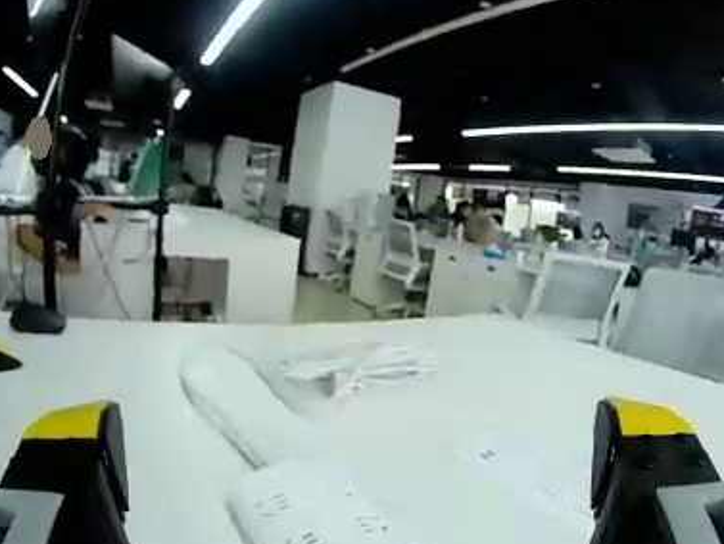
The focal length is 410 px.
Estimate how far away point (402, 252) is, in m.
3.661
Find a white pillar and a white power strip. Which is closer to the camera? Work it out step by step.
White pillar: pixel (346, 123), depth ≈ 500.0 cm
White power strip: pixel (308, 527), depth ≈ 21.5 cm
Depths: 21.5 < 500.0
Answer: white power strip
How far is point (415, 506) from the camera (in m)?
0.282
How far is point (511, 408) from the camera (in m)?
0.483
